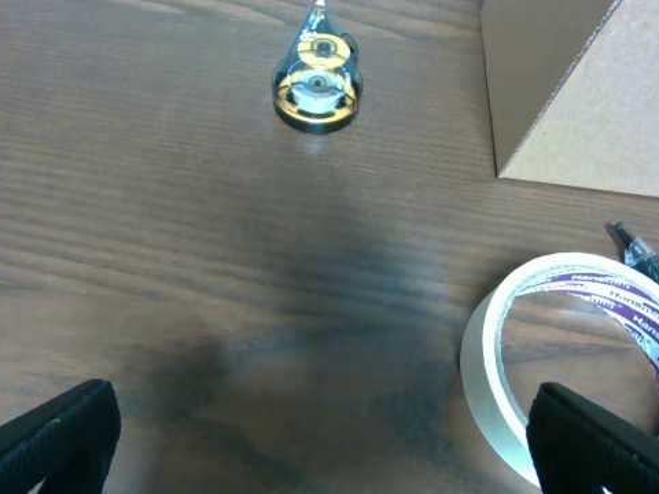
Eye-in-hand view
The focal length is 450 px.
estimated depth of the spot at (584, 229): 21.7 centimeters
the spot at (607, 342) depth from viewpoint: 19.0 centimeters
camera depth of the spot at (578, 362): 18.5 centimeters
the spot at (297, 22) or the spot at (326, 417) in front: The spot at (326, 417)
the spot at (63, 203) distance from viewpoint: 19.9 centimeters
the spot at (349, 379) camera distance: 17.5 centimeters
